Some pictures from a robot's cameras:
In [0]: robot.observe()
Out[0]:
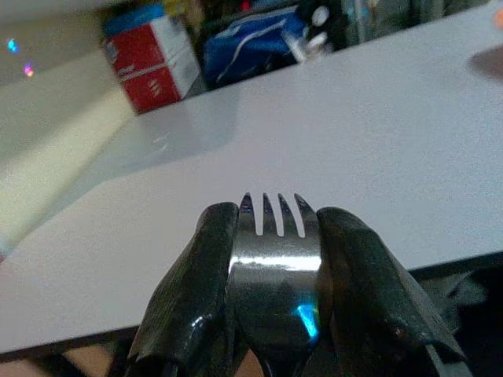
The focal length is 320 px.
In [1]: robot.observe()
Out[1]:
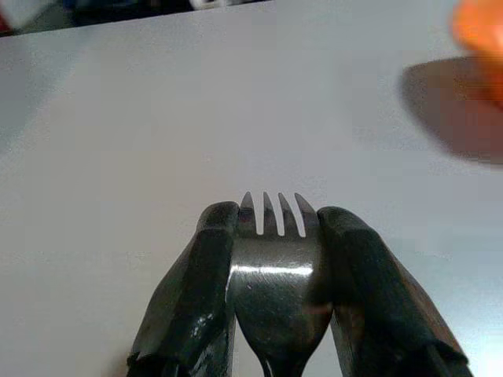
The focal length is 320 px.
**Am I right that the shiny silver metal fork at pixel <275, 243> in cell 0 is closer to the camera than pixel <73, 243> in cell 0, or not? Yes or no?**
Yes

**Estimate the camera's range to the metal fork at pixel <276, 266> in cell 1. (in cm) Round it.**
I'd say 8 cm.

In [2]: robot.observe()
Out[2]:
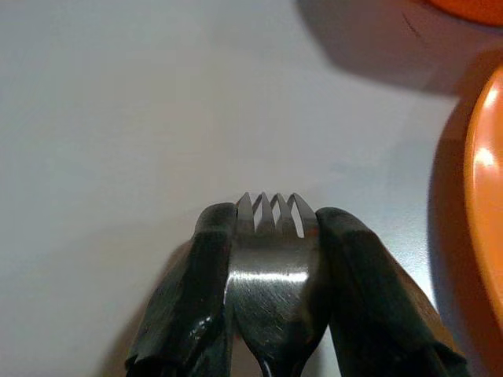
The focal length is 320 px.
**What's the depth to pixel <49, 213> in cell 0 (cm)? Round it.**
About 52 cm.

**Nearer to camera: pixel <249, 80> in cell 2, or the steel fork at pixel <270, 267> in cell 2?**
The steel fork at pixel <270, 267> in cell 2, by the look of it.

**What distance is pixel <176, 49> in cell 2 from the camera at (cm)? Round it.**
Close to 16 cm.

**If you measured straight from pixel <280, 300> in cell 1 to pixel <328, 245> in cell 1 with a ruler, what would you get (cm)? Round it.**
About 2 cm, straight-line.

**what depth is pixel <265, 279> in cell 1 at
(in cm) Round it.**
I'd say 8 cm.

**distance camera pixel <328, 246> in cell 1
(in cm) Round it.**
About 8 cm from the camera.

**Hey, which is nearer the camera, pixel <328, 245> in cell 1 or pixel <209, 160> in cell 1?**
Pixel <328, 245> in cell 1 is closer to the camera.

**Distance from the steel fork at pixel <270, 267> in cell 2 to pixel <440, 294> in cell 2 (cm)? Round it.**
Around 6 cm.

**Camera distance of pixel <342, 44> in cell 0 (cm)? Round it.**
About 105 cm.

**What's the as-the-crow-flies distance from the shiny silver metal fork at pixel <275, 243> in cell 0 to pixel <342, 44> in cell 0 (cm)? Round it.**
I get 113 cm.

